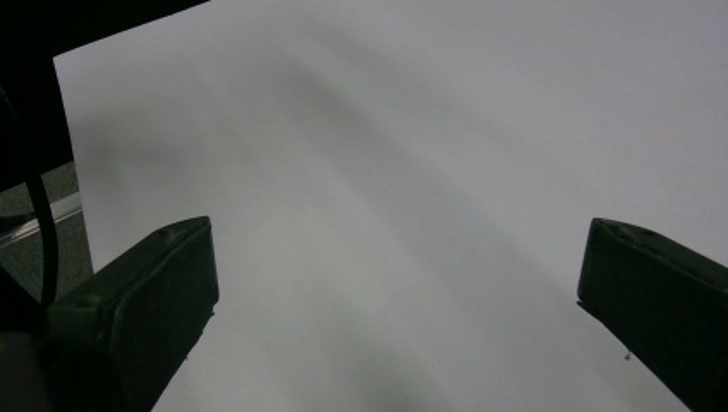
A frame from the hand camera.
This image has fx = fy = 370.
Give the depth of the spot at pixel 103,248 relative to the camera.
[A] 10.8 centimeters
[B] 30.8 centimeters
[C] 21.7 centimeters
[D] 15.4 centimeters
[C]
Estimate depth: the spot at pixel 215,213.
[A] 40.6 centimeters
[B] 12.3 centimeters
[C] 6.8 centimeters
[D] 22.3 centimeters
[D]
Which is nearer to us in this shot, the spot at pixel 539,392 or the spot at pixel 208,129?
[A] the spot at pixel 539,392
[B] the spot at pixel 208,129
[A]
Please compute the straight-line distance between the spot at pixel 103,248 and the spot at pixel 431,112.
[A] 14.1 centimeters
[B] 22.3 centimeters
[B]
